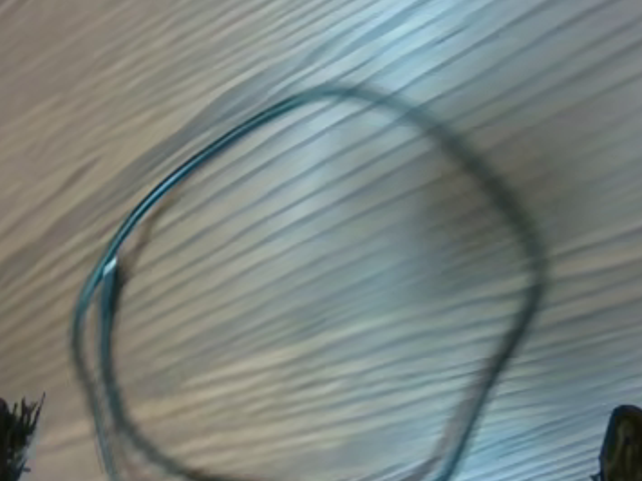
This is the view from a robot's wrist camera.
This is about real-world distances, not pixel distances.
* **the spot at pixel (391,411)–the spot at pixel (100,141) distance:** 19 centimetres.
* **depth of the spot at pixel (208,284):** 28 centimetres.
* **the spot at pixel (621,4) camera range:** 22 centimetres.
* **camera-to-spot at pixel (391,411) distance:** 28 centimetres.
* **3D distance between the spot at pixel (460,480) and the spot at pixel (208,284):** 15 centimetres.
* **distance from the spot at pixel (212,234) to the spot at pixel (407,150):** 10 centimetres.
